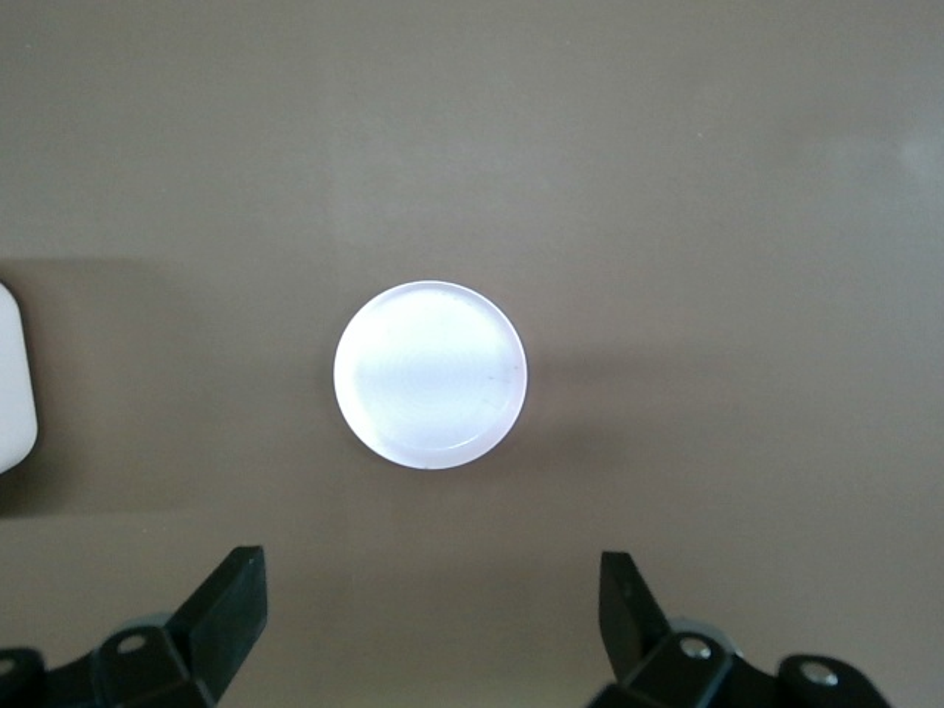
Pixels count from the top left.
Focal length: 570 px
The lateral shift required before the jaws line up with the pale pink plate @ 429,375 is 3 cm left.
The distance between the lens and the pale pink plate @ 429,375 is 56 cm.
